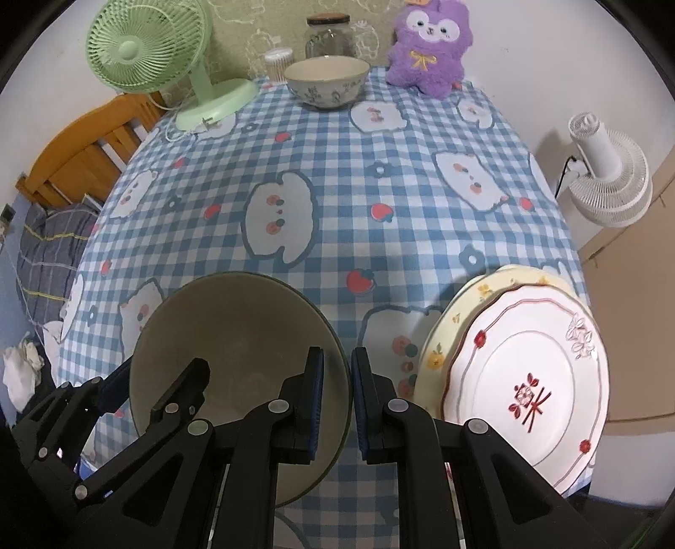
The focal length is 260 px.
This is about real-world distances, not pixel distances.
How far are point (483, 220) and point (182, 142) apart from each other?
1.496ft

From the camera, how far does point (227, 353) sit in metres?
0.155

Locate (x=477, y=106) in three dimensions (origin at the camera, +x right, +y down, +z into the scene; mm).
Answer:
(252, -325, 322)

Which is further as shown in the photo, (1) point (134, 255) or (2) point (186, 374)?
(1) point (134, 255)

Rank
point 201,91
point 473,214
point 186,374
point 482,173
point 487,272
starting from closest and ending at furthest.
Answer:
point 186,374
point 487,272
point 473,214
point 482,173
point 201,91

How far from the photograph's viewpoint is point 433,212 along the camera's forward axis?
0.243 m

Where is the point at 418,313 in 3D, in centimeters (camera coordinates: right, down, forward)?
(6.8, 1.9, 20.6)

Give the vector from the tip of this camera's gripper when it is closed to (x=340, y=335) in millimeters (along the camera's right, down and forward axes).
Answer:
(3, -1, 75)

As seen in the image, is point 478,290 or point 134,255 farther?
point 134,255

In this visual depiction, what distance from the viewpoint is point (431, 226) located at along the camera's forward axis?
236 millimetres

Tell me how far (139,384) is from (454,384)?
0.188m

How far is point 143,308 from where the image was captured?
22.3 cm

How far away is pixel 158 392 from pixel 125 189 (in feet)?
1.245

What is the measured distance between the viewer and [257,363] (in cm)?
15.7

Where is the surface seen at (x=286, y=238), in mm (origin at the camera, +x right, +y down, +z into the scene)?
(-47, -48, 240)

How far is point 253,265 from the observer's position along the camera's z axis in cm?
23.2

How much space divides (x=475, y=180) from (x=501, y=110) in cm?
42.6

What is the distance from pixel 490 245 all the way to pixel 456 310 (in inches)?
4.38

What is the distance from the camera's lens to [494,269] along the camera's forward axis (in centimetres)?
21.6

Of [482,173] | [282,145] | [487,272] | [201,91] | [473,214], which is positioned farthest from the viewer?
[201,91]

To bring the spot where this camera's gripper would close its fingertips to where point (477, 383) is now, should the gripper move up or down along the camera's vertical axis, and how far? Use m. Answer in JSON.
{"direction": "down", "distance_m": 0.028}

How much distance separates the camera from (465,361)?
5.64 inches

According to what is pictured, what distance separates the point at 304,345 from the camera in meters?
0.138

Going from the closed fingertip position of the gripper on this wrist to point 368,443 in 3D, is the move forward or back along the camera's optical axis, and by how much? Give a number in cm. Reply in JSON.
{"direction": "back", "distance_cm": 6.1}

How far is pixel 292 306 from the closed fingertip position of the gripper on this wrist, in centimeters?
3.6

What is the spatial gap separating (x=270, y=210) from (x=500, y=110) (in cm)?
61.6

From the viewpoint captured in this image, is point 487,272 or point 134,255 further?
point 134,255
